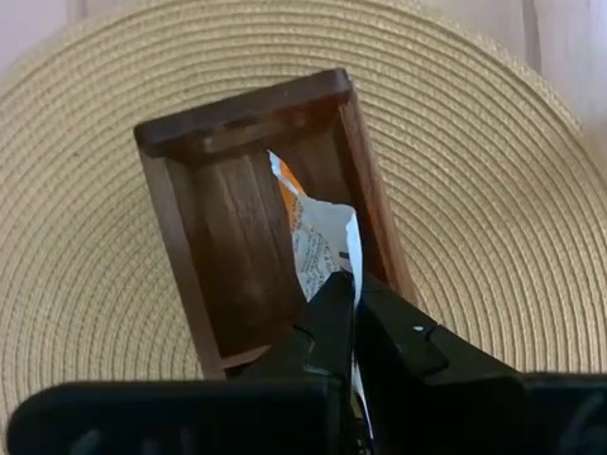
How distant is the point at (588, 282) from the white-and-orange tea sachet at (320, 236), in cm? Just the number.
15.6
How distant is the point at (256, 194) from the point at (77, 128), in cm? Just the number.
9.0
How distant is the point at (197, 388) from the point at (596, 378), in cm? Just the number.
3.5
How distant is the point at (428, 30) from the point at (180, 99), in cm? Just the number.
12.0
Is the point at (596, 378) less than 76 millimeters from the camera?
yes
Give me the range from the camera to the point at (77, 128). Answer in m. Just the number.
0.192
